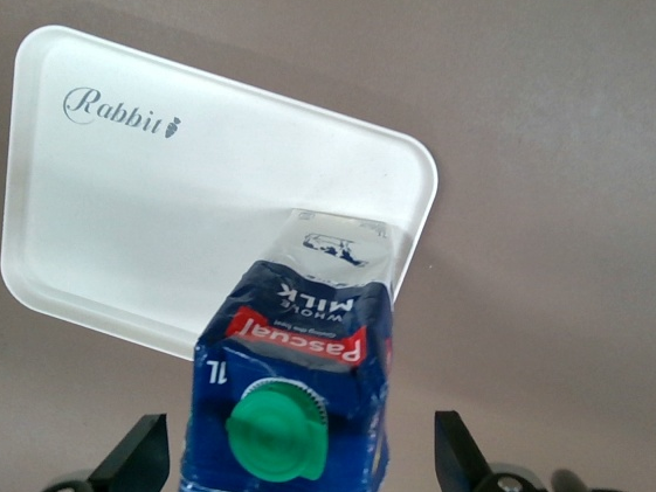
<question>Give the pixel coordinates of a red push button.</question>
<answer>I can't see the red push button here.</answer>
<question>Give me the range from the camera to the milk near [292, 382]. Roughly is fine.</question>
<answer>0.14 m</answer>
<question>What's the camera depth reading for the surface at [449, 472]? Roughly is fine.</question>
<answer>0.13 m</answer>
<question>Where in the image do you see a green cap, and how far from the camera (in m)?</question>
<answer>[275, 437], 0.14 m</answer>
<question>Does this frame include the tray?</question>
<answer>yep</answer>
